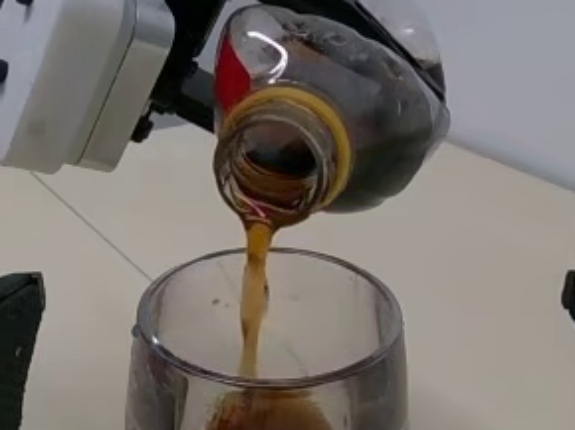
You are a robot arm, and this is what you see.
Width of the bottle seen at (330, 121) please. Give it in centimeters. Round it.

4 cm.

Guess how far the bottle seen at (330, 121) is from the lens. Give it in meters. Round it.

0.16 m.

